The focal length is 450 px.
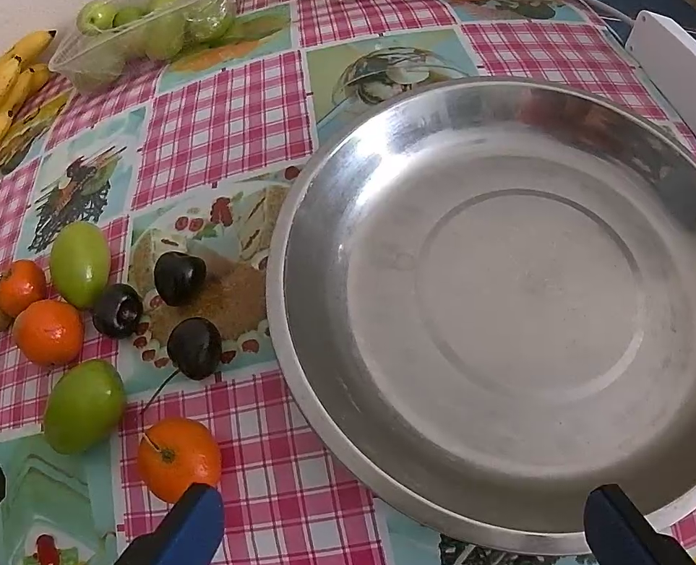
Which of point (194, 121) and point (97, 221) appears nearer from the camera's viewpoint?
point (97, 221)

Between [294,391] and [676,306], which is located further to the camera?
[676,306]

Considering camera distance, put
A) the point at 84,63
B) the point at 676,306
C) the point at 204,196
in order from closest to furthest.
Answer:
the point at 676,306 → the point at 204,196 → the point at 84,63

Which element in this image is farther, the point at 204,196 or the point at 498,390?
the point at 204,196

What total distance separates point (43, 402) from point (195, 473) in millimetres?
134

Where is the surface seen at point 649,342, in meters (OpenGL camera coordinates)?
(0.139, -0.023, -0.171)

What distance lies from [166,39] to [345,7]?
15.8 centimetres

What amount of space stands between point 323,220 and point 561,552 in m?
0.169

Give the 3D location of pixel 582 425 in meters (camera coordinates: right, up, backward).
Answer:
(0.098, -0.057, -0.160)

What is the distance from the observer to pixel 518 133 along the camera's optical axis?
0.229 metres

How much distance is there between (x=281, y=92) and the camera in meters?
0.290

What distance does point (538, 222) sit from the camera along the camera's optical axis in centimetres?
21.0

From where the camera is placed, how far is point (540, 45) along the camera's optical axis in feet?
0.937

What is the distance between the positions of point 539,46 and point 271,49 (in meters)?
0.205

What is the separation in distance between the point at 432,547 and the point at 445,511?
0.117 ft

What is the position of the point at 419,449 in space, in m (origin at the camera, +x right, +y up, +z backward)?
(0.027, -0.064, -0.162)

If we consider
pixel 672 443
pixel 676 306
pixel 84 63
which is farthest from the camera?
pixel 84 63

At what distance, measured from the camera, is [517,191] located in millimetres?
220

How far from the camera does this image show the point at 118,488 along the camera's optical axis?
179 millimetres

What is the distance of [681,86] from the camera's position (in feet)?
0.756

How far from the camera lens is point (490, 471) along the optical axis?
0.511 ft

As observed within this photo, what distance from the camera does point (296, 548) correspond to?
155 mm

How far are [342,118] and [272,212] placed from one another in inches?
3.13
